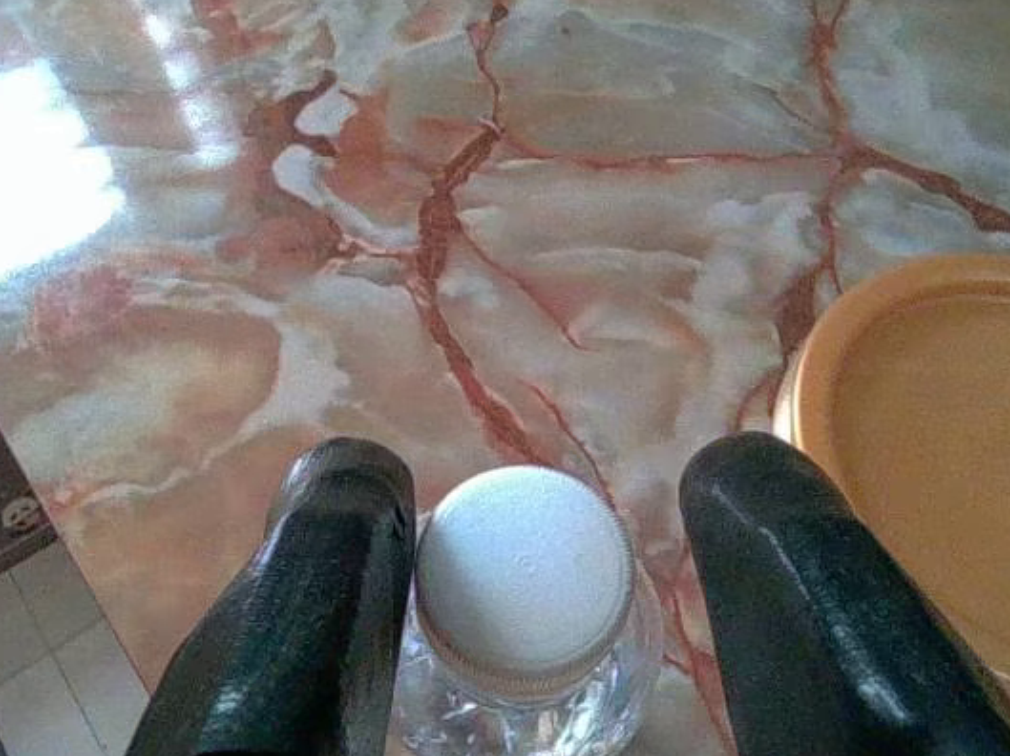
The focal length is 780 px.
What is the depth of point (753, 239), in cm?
28.3
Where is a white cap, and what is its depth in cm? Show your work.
Position in the image: (524, 556)
Edges: (525, 466), (525, 695)
Size in the image = 695 - 466 = 229 px
Physical size ≈ 2.9 cm
Distance = focal length · physical size / size in the image = 780 · 2.9 / 229 = 9.9 cm
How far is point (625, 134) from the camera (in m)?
0.308
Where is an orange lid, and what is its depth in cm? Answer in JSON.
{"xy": [944, 388], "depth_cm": 19.5}
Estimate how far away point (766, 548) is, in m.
0.073
